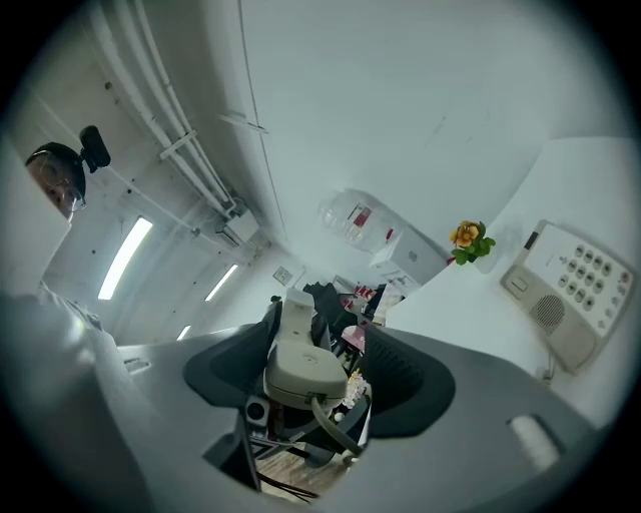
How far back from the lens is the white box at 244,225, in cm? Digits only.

298.4

